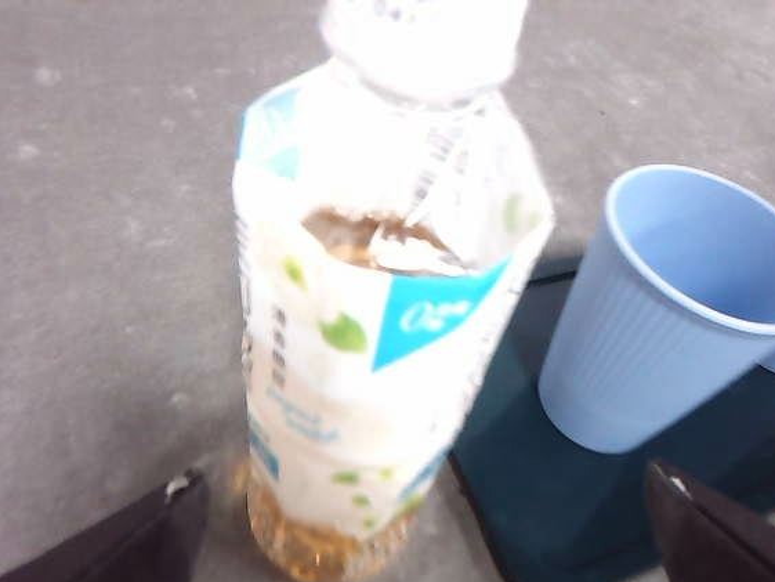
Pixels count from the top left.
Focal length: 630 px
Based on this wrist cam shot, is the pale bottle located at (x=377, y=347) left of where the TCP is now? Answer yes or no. yes
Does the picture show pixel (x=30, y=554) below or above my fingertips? below
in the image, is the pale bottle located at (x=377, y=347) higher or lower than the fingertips higher
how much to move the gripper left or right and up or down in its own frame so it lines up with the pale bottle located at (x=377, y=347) left 0.011 m, up 0.027 m
